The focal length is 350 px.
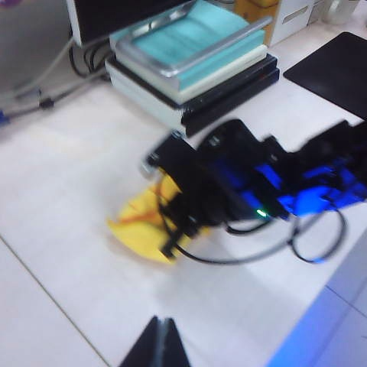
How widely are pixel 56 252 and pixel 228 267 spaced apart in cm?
22.9

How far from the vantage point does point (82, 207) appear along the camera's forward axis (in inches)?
20.28

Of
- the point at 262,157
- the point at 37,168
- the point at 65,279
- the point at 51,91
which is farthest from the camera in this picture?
the point at 51,91

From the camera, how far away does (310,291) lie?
0.450 m

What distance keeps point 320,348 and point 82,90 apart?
107.0 centimetres

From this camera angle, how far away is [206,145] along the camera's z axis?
330 mm

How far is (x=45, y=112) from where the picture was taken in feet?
2.114

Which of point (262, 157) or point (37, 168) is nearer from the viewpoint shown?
point (262, 157)

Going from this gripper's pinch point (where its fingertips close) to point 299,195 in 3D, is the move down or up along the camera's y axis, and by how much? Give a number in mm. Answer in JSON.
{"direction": "up", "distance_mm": 27}

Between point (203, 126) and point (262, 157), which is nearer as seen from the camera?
point (262, 157)

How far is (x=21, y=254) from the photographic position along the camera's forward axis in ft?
1.518

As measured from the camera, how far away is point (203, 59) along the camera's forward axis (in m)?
0.610

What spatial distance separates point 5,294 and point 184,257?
0.728 feet

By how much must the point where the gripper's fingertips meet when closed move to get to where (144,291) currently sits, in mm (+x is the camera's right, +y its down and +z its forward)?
(-43, 97, 344)

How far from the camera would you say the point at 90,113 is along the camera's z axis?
0.650 m

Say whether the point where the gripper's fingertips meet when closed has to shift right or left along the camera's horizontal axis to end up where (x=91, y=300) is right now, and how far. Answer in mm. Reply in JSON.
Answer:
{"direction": "left", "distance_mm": 106}

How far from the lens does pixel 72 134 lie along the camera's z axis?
611 mm

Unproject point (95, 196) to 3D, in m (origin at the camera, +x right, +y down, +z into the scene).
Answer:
(-0.133, 0.020, 0.529)

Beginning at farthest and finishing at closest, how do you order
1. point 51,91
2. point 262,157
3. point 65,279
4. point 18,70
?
1. point 51,91
2. point 18,70
3. point 65,279
4. point 262,157

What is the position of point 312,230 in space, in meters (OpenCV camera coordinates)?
(0.192, 0.070, 0.512)

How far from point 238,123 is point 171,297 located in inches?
9.32

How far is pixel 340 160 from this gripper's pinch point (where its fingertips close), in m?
0.250

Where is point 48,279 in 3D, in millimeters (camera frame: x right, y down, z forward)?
(-169, 120, 443)

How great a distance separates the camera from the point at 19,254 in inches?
18.18

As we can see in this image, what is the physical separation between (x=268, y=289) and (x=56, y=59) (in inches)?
20.36

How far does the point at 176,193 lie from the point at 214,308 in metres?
0.151
